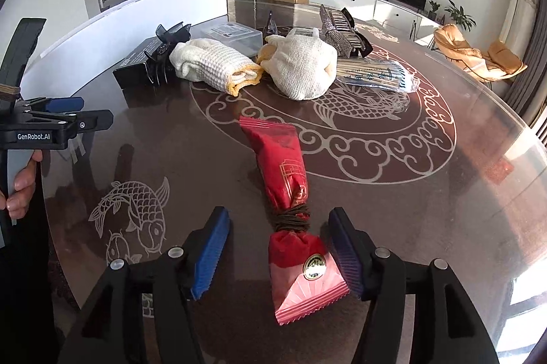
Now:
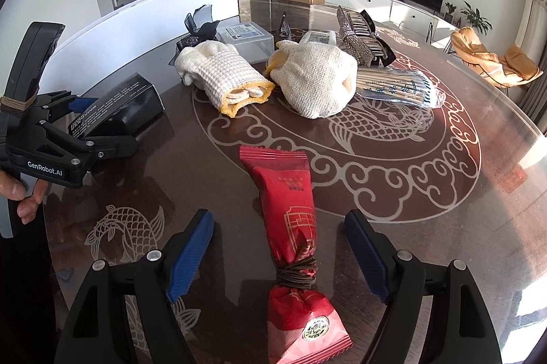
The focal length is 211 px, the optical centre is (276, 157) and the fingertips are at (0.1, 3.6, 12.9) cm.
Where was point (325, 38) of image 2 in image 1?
[309, 34]
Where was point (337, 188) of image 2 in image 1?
[323, 155]
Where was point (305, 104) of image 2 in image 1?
[292, 87]
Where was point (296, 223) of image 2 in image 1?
[290, 171]
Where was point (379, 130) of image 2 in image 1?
[358, 110]
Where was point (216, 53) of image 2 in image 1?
[210, 46]
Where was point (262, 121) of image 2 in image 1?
[254, 104]
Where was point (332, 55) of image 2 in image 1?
[315, 45]
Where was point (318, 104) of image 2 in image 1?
[303, 87]
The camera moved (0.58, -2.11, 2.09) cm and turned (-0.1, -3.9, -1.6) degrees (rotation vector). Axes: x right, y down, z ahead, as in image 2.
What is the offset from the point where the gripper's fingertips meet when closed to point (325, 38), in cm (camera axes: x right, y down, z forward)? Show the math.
Same point in image 1: (309, 34)
Lens distortion: too large to triangulate
Estimated depth ≈ 25.4 cm
Right of the camera ≈ 6.8 cm
Down from the camera ≈ -16.6 cm
Offset = (right, down, depth) - fingertips = (6.8, -16.6, 25.4) - (0.1, 3.6, 12.9) = (6.7, -20.2, 12.5) cm
Between the fingers? no
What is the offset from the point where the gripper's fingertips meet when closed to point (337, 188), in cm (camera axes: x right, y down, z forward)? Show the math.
Same point in image 1: (323, 155)
Lens distortion: small
Without the rotation = (323, 155) rotated by (0.1, 3.9, 1.6) degrees = (338, 156)
Shift in y = 156 - 188 = -32 px
Pixels from centre = 156 - 157 = -1 px
Depth = (focal length × move down - pixels from centre × move ahead) / shift = (211 × (-2.11) - (-1) × 2.09) / (-32) = (-445.21 - (-2.09)) / (-32) = -443.12 / (-32) = 13.8 cm
Right of the camera = (x - centre x) × depth / focal length = (337 - 276) × 13.8 / 211 = 4.0 cm
Down from the camera = (y - centre y) × depth / focal length = (188 - 157) × 13.8 / 211 = 2.0 cm
Offset = (right, down, depth) - fingertips = (4.0, 2.0, 13.8) - (0.1, 3.6, 12.9) = (3.9, -1.6, 0.9) cm
Between the fingers? maybe
